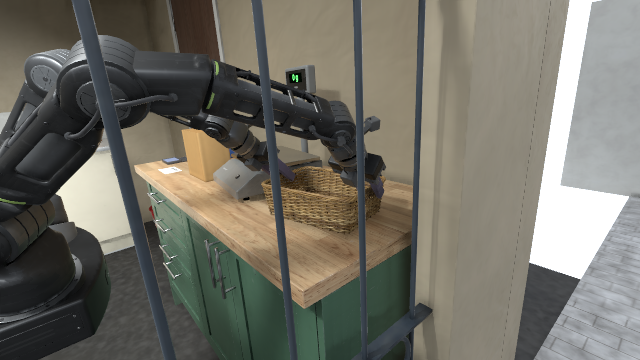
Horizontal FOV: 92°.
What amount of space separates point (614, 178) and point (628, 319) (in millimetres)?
2294

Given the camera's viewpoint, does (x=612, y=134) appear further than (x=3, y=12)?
Yes

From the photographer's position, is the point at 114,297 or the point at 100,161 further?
the point at 100,161

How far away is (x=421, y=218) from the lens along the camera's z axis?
643mm

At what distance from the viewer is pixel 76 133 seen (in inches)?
15.14

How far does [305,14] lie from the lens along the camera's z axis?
4.178 feet

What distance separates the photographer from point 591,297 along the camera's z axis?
1.773 meters

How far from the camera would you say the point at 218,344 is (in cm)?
132.0

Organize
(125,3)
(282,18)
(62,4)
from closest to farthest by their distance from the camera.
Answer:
(282,18) → (62,4) → (125,3)

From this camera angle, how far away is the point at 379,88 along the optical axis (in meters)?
1.075

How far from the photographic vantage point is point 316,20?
48.54 inches

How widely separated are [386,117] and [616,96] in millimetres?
3407

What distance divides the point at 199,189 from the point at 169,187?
0.478 ft

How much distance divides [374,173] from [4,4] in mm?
3304

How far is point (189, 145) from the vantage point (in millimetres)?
1294

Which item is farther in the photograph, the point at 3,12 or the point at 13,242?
the point at 3,12

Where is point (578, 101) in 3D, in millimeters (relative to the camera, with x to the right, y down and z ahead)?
(2756, -837, 3286)

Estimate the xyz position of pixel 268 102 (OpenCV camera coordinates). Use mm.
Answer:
(-56, -84, 335)

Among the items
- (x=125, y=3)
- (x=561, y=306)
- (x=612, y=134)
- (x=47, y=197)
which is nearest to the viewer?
(x=47, y=197)

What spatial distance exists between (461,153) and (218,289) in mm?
958

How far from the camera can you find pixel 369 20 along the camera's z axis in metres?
1.042

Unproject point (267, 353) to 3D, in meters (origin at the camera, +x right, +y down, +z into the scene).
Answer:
(-0.151, 0.499, 0.886)

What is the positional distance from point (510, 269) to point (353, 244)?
1.591 ft
